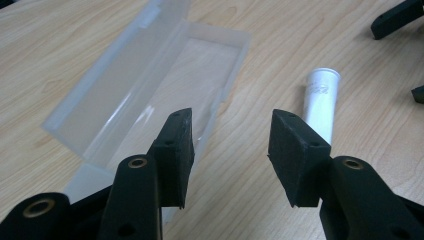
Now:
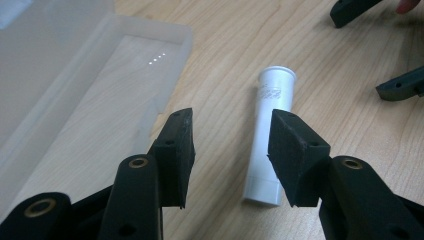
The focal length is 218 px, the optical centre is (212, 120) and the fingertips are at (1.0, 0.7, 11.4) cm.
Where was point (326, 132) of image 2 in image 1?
[363, 127]
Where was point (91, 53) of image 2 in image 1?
[166, 51]
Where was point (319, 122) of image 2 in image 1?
[358, 117]
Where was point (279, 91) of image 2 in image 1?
[326, 88]
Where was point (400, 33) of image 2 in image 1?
out of view
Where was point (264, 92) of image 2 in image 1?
[313, 88]
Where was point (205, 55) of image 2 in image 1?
[258, 57]
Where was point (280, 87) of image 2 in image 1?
[327, 85]
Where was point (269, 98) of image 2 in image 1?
[318, 93]
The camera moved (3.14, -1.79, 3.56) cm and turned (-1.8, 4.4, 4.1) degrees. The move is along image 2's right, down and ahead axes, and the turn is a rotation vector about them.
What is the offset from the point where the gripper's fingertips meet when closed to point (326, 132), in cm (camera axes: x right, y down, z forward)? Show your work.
In image 1: (363, 127)
Lens distortion: small
Corrected for the turn = (363, 127) rotated by (1.8, -4.4, -4.1) degrees = (339, 110)
Shift in y = 110 - 132 = -22 px
Pixels from centre = 110 - 120 = -10 px
Depth = (focal length · move down - pixels from centre · move ahead) / shift = (218 · (-1.79) - (-10) · 3.56) / (-22) = (-390.22 - (-35.6)) / (-22) = -354.62 / (-22) = 16.1 cm
Right of the camera = (x - centre x) · depth / focal length = (326 - 212) · 16.1 / 218 = 8.4 cm
Down from the camera = (y - centre y) · depth / focal length = (132 - 120) · 16.1 / 218 = 0.9 cm
From the fingertips = (right, down, depth) - fingertips = (8.4, 0.9, 16.1) - (1.0, 0.7, 11.4) = (7.4, 0.2, 4.7) cm
Between the fingers? no
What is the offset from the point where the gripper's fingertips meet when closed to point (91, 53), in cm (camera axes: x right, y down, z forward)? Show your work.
In image 1: (166, 51)
Lens distortion: small
Corrected for the turn = (166, 51) rotated by (1.8, -4.4, -4.1) degrees = (142, 46)
Shift in x = 142 - 91 = 51 px
Pixels from centre = 142 - 212 = -70 px
Depth = (focal length · move right - pixels from centre · move ahead) / shift = (218 · 3.14 - (-70) · 3.56) / 51 = (684.52 - (-249.2)) / 51 = 933.72 / 51 = 18.3 cm
Right of the camera = (x - centre x) · depth / focal length = (91 - 212) · 18.3 / 218 = -10.2 cm
Down from the camera = (y - centre y) · depth / focal length = (53 - 120) · 18.3 / 218 = -5.6 cm
From the fingertips = (right, down, depth) - fingertips = (-10.2, -5.6, 18.3) - (1.0, 0.7, 11.4) = (-11.2, -6.3, 6.9) cm
Between the fingers? no
